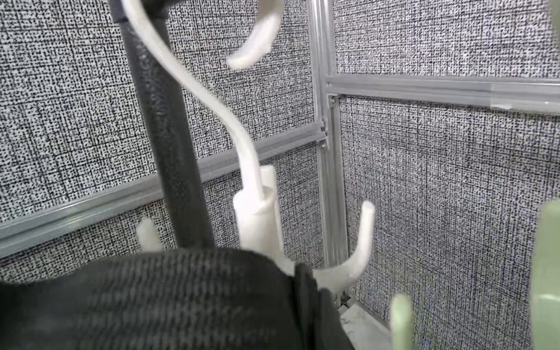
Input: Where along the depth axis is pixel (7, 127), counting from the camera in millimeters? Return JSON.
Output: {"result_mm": 339}
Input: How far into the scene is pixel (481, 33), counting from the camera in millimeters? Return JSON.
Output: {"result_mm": 337}
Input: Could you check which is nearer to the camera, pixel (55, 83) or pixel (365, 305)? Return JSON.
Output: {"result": "pixel (55, 83)"}
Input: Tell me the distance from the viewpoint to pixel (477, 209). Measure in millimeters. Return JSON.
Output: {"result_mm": 422}
